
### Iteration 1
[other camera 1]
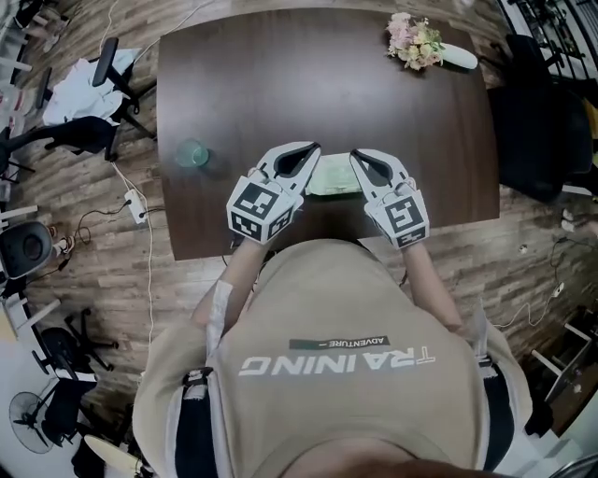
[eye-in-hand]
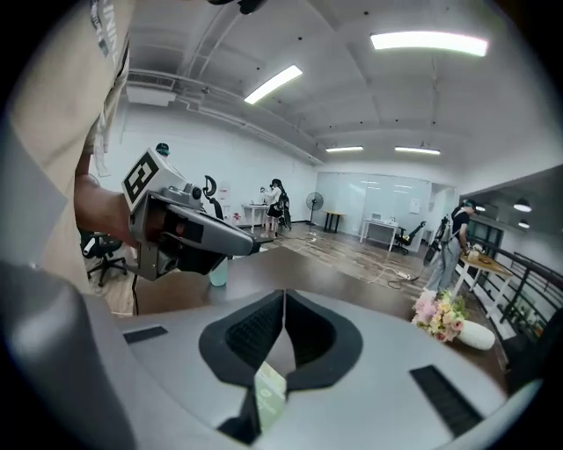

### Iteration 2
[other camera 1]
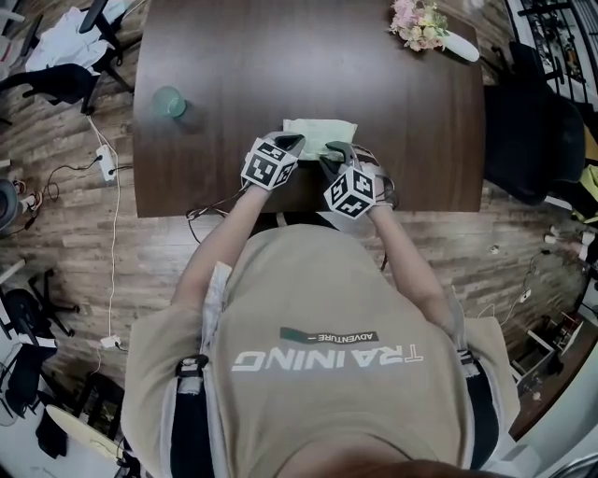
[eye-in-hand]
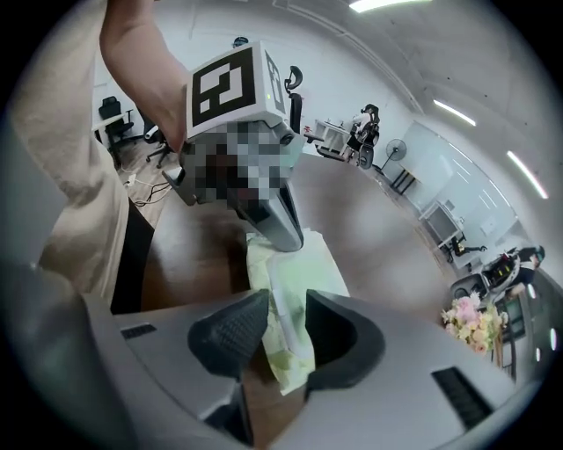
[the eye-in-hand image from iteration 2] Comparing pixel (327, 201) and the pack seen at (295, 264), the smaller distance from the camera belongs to the pack seen at (295, 264).
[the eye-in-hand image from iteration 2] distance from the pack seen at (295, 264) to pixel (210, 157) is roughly 0.13 metres
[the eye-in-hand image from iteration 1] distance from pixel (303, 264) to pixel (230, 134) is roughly 3.79 metres
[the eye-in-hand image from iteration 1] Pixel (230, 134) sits 2.97 metres from the camera.
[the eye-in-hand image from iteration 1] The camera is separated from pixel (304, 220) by 5.84 metres.
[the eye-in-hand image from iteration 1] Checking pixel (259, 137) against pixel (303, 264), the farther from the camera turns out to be pixel (259, 137).
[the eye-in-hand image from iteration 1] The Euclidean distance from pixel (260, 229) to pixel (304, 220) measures 2.53 metres.
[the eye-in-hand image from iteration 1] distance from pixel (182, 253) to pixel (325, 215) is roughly 5.61 metres
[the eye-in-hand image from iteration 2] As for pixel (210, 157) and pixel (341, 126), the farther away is pixel (341, 126).
